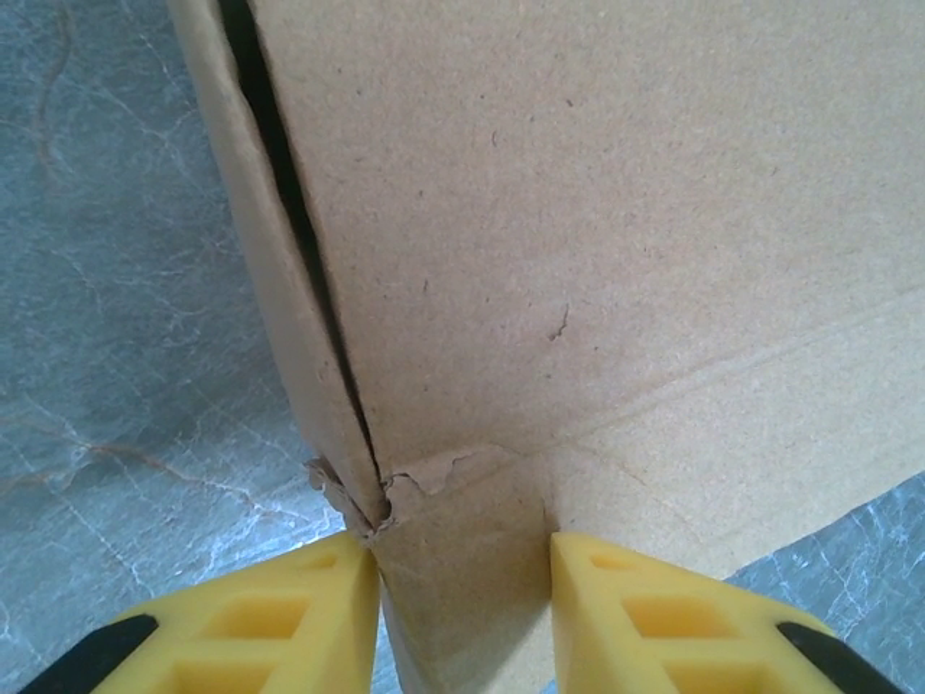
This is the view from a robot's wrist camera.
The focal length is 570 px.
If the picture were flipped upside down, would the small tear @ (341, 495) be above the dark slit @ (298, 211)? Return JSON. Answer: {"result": "yes"}
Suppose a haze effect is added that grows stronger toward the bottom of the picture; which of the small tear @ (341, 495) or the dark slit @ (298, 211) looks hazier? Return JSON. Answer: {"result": "the small tear"}
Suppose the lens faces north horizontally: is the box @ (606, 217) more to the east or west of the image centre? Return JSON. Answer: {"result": "east"}
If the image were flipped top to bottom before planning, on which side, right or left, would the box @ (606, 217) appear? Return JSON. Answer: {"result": "right"}
